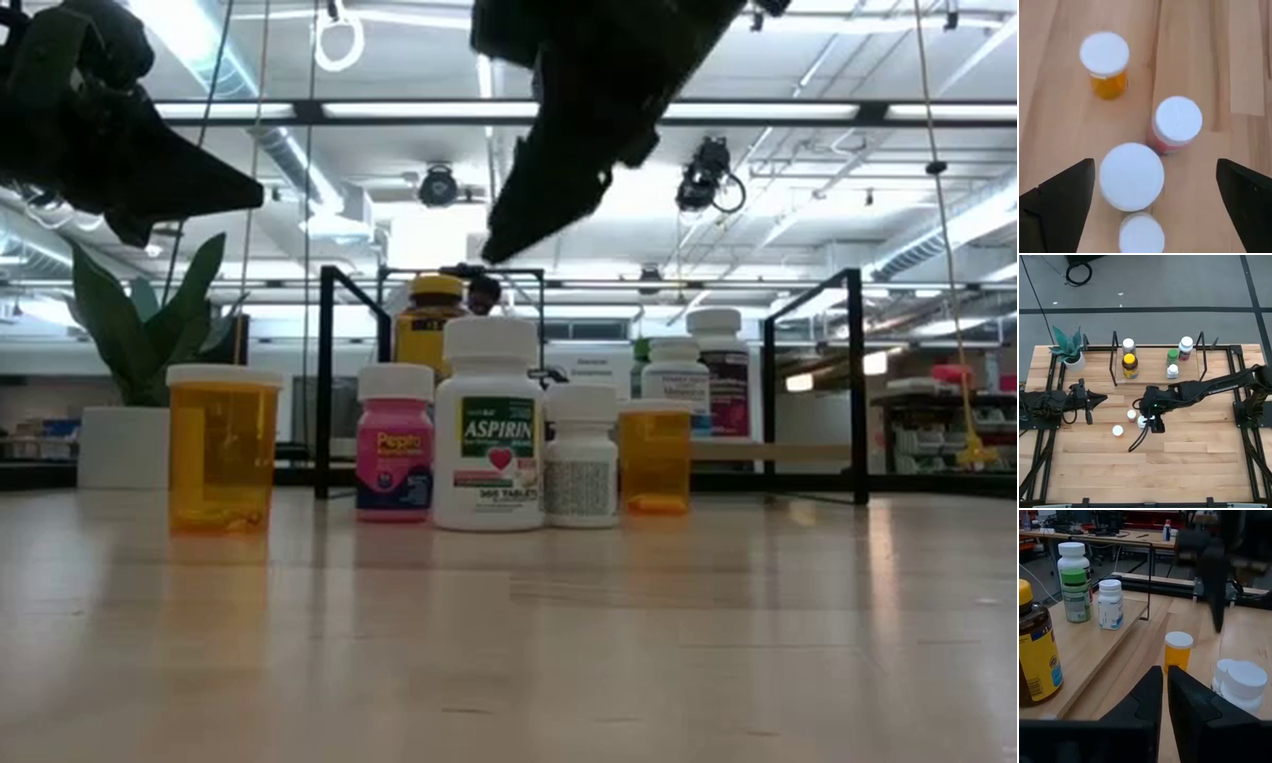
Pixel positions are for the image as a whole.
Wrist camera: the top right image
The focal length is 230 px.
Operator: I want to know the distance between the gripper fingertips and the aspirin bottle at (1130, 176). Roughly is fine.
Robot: Around 4 centimeters to the aspirin bottle at (1130, 176).
